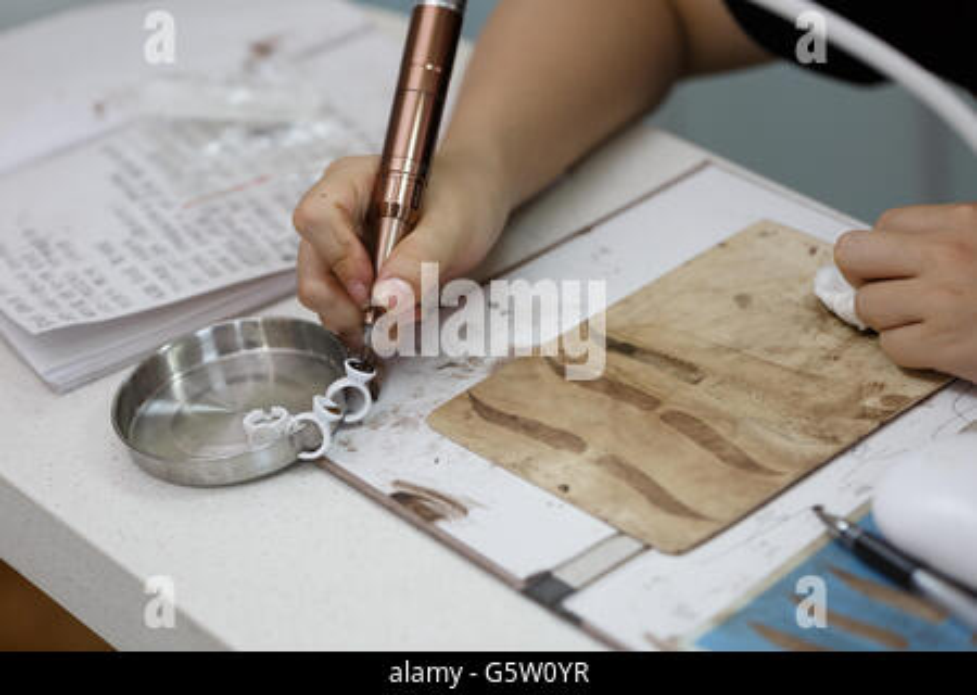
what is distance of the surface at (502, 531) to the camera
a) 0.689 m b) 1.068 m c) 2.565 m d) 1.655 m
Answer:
a
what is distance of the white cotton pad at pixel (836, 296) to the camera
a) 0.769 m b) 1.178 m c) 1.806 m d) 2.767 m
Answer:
a
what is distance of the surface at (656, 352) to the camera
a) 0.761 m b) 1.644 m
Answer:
a
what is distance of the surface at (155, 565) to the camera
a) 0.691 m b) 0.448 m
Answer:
a
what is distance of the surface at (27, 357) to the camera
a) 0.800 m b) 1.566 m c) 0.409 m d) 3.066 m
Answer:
a
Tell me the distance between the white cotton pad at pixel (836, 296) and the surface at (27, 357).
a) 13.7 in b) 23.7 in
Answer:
a
